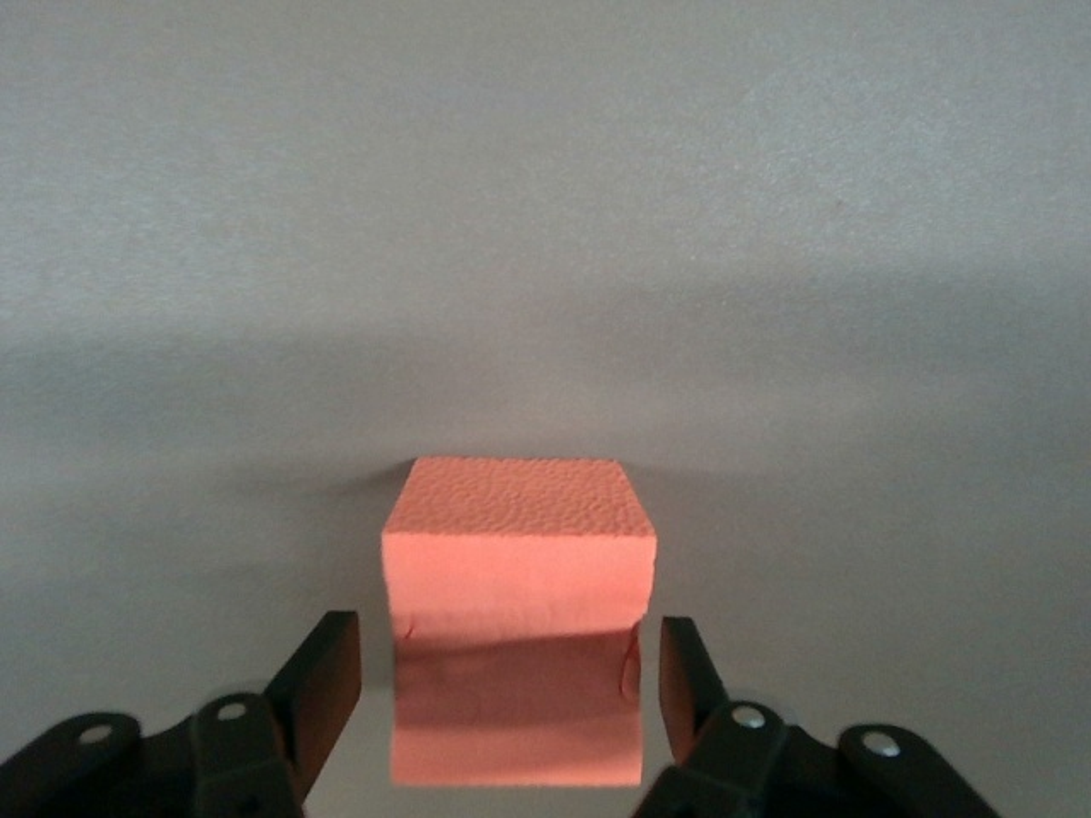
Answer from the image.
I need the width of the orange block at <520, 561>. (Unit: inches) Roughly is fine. 2 in
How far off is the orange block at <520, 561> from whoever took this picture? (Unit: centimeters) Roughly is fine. 14 cm
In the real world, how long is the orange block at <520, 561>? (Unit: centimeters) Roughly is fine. 8 cm
